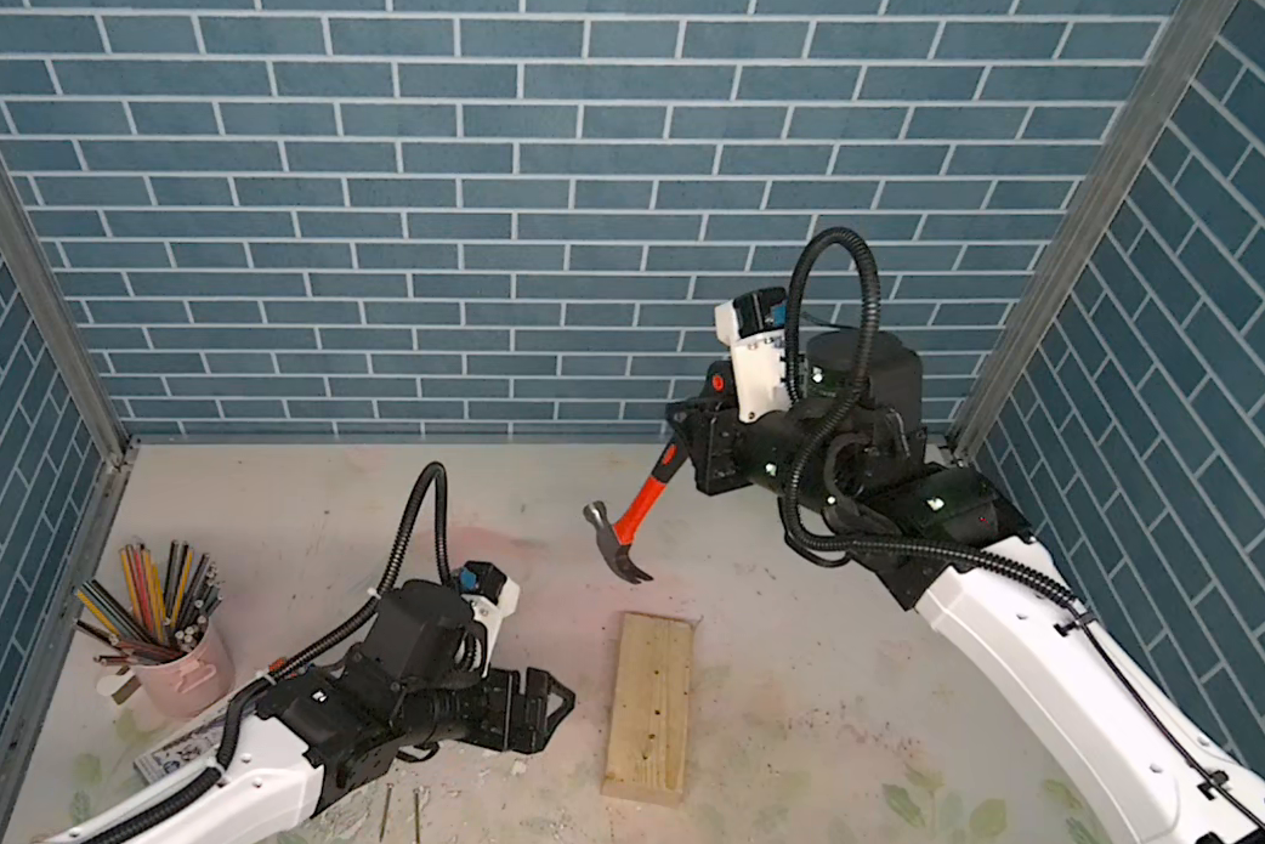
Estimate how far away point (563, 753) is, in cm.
94.6
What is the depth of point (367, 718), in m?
0.597
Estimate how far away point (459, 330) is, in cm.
113.0
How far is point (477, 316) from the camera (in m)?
1.115
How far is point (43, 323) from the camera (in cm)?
108.8
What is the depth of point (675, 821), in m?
0.903
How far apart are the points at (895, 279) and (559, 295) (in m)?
0.408
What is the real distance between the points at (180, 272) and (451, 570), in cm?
58.5
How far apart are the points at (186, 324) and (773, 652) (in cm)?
82.2
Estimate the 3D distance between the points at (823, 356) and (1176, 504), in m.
0.587
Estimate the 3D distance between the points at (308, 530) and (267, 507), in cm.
7.3
